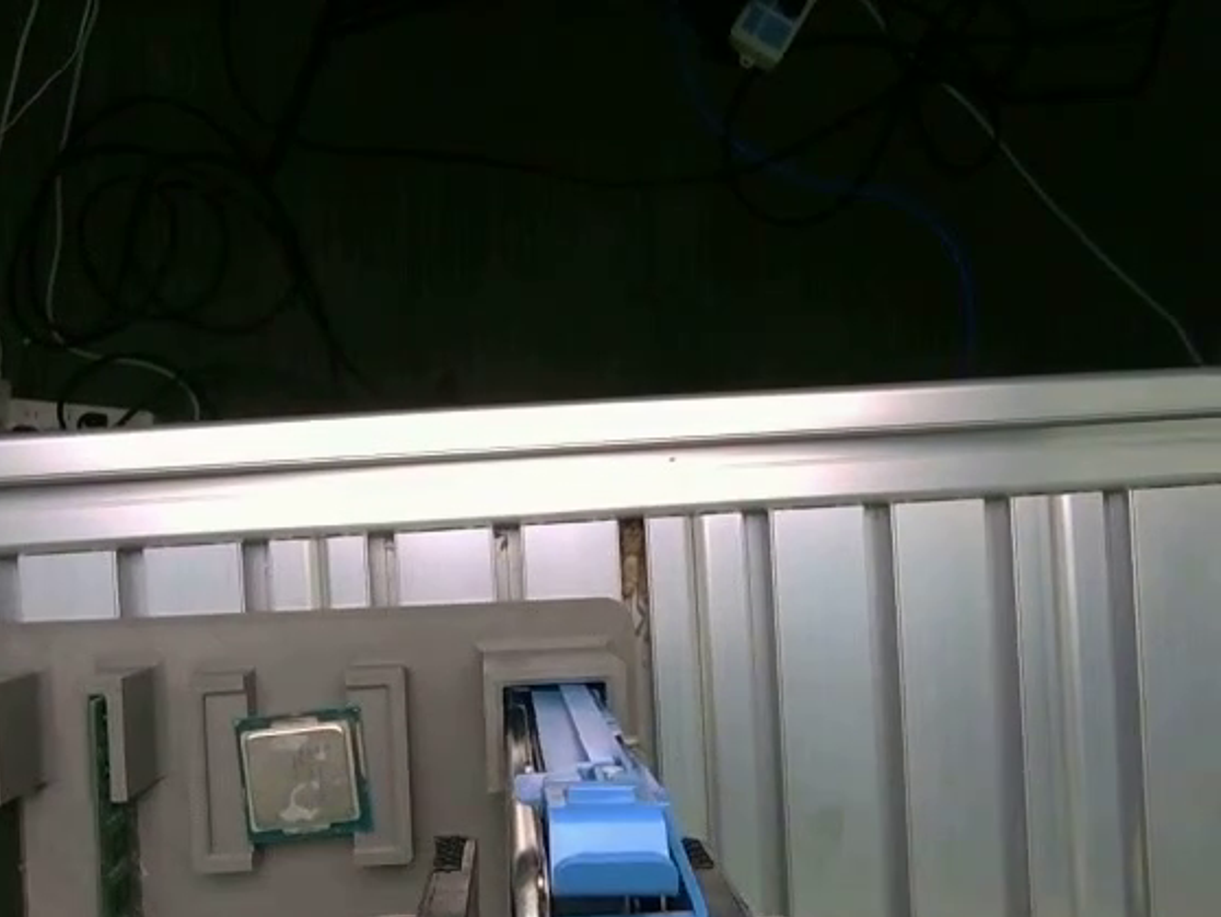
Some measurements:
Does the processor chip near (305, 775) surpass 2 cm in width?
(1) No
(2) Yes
(2)
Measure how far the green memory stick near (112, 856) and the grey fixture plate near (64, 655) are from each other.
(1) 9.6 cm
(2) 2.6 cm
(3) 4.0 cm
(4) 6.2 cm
(4)
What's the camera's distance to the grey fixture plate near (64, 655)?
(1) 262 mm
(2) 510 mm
(1)
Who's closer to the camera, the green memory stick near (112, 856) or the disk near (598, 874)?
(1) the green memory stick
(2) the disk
(2)
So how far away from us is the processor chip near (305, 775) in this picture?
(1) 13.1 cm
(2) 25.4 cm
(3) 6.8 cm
(2)
